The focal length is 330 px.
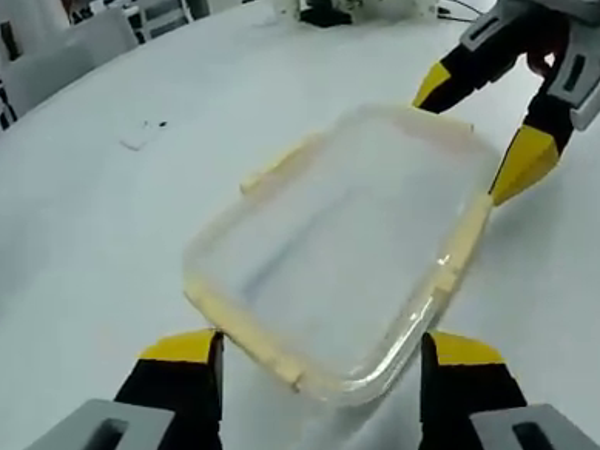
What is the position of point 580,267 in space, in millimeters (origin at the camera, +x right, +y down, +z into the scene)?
(203, 40, 173)

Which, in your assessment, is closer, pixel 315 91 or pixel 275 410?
pixel 275 410

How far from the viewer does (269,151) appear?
0.312m

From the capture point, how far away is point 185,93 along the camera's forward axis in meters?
0.445

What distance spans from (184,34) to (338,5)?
0.432 meters

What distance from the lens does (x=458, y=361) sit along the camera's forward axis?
0.277 feet

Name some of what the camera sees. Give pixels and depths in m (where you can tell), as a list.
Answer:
- round white table (67, 250): 0.258 m
- clear plastic food container (335, 250)

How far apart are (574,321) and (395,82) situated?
345mm

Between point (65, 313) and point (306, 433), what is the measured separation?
0.676ft

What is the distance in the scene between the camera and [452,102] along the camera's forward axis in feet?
0.647

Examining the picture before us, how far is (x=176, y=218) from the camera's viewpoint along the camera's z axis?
0.266 metres

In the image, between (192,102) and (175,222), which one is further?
(192,102)

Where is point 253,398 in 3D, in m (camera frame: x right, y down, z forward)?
(-0.027, 0.098, 0.164)

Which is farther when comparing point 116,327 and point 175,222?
point 175,222

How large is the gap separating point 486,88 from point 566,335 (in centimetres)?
33.2

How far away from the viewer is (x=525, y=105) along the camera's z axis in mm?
314

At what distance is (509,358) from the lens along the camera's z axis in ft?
0.493

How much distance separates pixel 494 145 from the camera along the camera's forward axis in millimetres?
273
